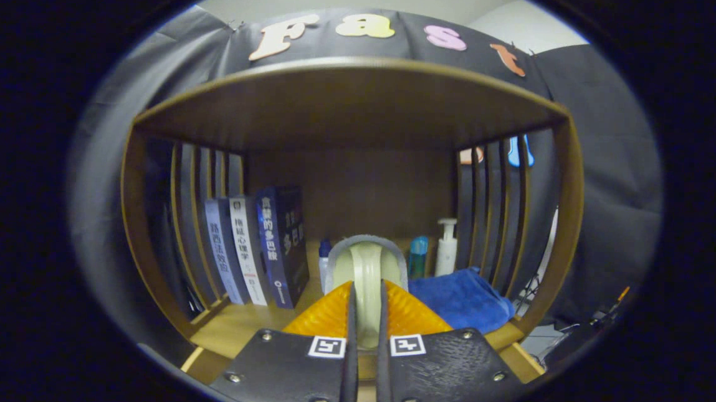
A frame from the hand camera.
**Question:** In three-dimensional space, how far apart are the folded blue towel at (465,298) and the white pump bottle at (446,247), in centimeters? Return JSON.
**Answer:** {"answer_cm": 16.5}

**Question:** What is the depth value of the spot at (234,329), in centimeters? Return JSON.
**Answer:** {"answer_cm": 22.9}

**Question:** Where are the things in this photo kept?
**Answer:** They are in an open wooden shelf unit with slatted sides, with black material around it.

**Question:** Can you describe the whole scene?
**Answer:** A gripper with orange fingers and black-and-white markers reaches into a wooden shelf unit, with a pale rounded object in front of it. Books stand on the left, while bottles and a blue towel are on the right. Colourful letters spelling "Fast" are on the black material above.

**Question:** Say the depth of the wooden top board at (346,98). (Unit: centimeters) Return JSON.
**Answer:** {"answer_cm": 19.9}

**Question:** Tell me the distance from the viewpoint to the blue bottle at (417,256). (Unit: centimeters) Return JSON.
**Answer:** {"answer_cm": 39.5}

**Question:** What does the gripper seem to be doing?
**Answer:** It seems to be picking up or placing a pale, rounded object on the shelf.

